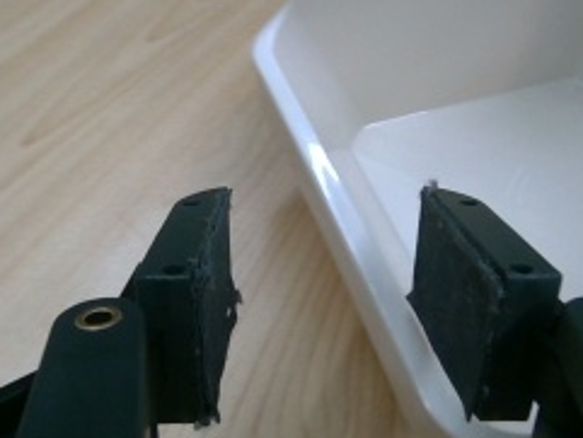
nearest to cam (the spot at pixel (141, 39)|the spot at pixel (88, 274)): The spot at pixel (88, 274)
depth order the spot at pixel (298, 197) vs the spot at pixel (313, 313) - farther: The spot at pixel (298, 197)
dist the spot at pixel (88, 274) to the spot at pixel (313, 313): 7.8 centimeters
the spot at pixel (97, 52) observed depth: 24.6 centimeters
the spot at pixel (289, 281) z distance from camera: 18.3 centimeters
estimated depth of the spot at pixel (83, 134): 21.6 centimeters
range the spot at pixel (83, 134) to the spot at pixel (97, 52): 5.2 centimeters
